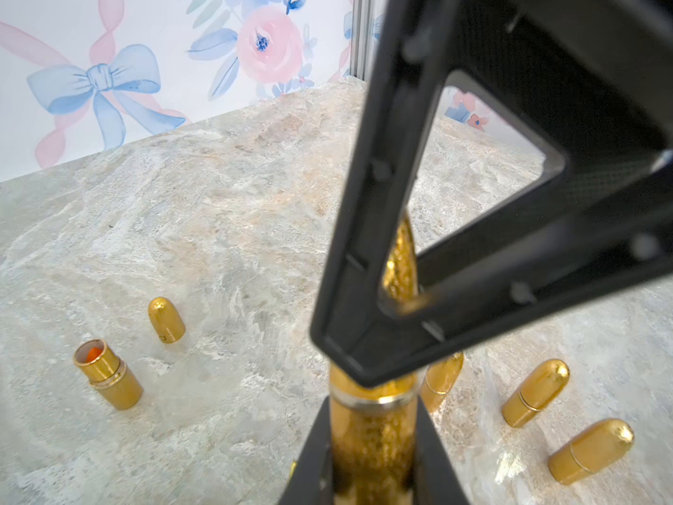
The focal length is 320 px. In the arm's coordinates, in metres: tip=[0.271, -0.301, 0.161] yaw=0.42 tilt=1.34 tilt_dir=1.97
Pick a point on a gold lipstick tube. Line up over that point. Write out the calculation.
Gold lipstick tube: at (111, 379)
Going straight down, the gripper lands at: (373, 404)
Gap right in the picture ≈ -0.155 m
Gap up in the picture ≈ 0.054 m
Picture right, in the arm's axes = (cos(yaw), sin(yaw)) = (cos(0.42), sin(0.42)) = (0.913, 0.408)
Picture up, in the arm's axes = (-sin(yaw), cos(yaw)) = (-0.408, 0.913)
Move = gap right × picture right + gap up × picture up = -0.155 × (0.913, 0.408) + 0.054 × (-0.408, 0.913) = (-0.164, -0.014) m
Target = tip + move = (0.271, -0.301) + (-0.164, -0.014) = (0.107, -0.315) m
Length of the move = √((-0.164)² + (-0.014)²) = 0.165 m
Lined up before moving (within 0.02 m)? 0.165 ≥ 0.02, so no
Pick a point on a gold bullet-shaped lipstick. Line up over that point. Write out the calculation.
Gold bullet-shaped lipstick: at (602, 444)
Going straight down, the gripper lands at: (373, 404)
Gap right in the picture ≈ 0.145 m
Gap up in the picture ≈ 0.024 m, ignoring height (the point only appears below the landing spot because of the viewpoint)
Picture right, in the arm's axes = (cos(yaw), sin(yaw)) = (cos(0.42), sin(0.42)) = (0.913, 0.408)
Picture up, in the arm's axes = (-sin(yaw), cos(yaw)) = (-0.408, 0.913)
Move = gap right × picture right + gap up × picture up = 0.145 × (0.913, 0.408) + 0.024 × (-0.408, 0.913) = (0.123, 0.081) m
Target = tip + move = (0.271, -0.301) + (0.123, 0.081) = (0.394, -0.220) m
Length of the move = √(0.123² + 0.081²) = 0.147 m
Lined up before moving (within 0.02 m)? 0.147 ≥ 0.02, so no
